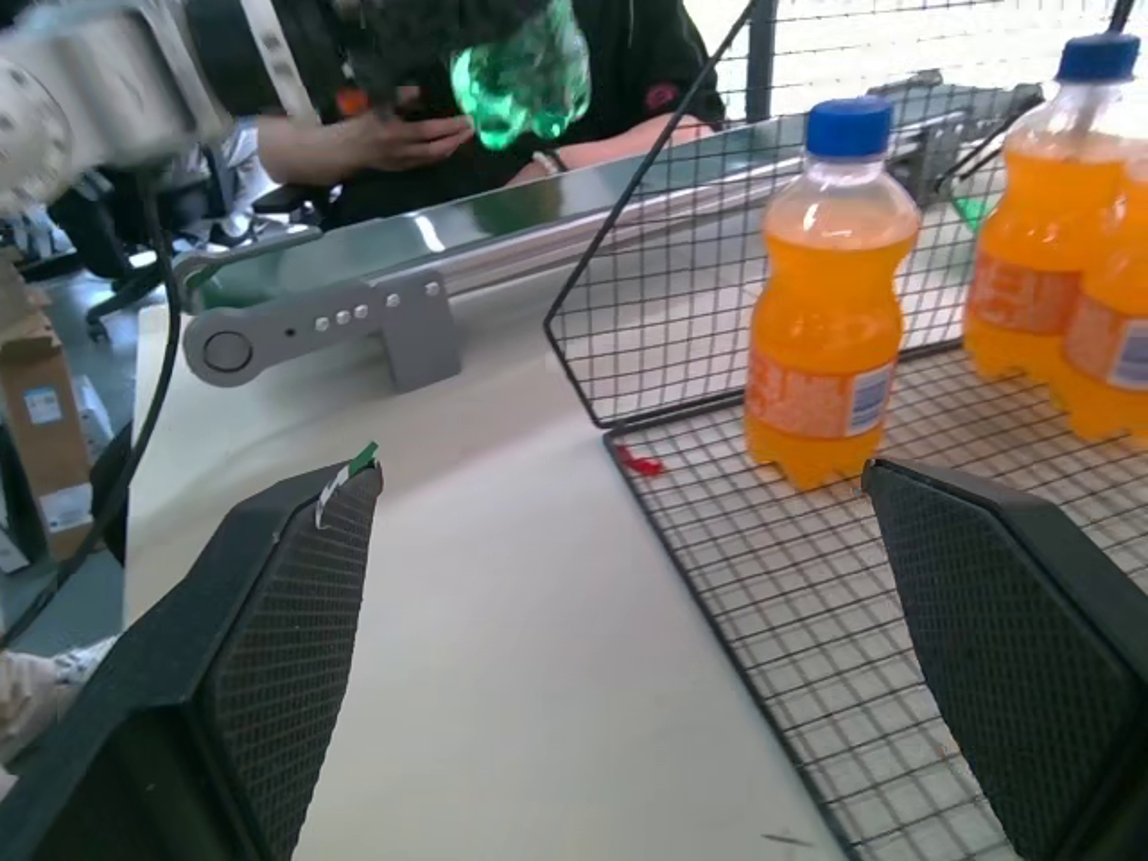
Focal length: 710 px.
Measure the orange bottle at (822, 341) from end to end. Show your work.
Actual size ≈ 16.1 cm
Edges: (799, 486), (862, 98)
Size in the image = √((862 - 799)² + (486 - 98)²) = 393 px
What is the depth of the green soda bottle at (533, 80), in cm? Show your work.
Actual size ≈ 6.0 cm
Edges: (471, 116), (587, 50)
Size in the image = √((587 - 471)² + (116 - 50)²) = 133 px
Depth = focal length · actual size / size in the image = 710 · 6.0 / 133 = 32.0 cm
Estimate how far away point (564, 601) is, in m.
0.287
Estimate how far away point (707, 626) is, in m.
0.270
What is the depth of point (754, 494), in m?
0.329
